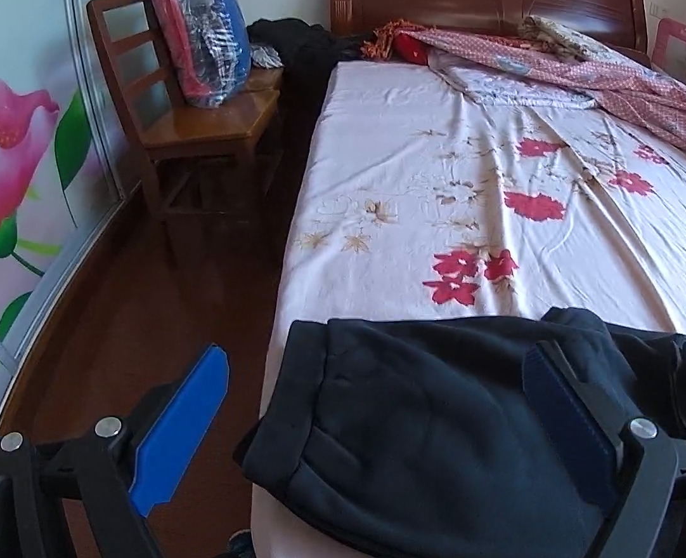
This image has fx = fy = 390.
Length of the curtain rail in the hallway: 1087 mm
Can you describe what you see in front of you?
A dark garment lies across the near end of a bed covered with a pale floral sheet, with rumpled bedding up by the wooden headboard. To the left, a wooden chair holds a plastic-wrapped bundle, next to panels painted with large pink flowers. Two gripper fingers with blue pads reach in from the bottom of the view.
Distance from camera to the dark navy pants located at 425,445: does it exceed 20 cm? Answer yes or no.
yes
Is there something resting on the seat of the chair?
Yes, a bundle wrapped in clear plastic is on the chair.
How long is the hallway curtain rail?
1087 mm.
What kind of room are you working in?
A bedroom.
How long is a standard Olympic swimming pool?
A standard Olympic swimming pool is 50 metres long.
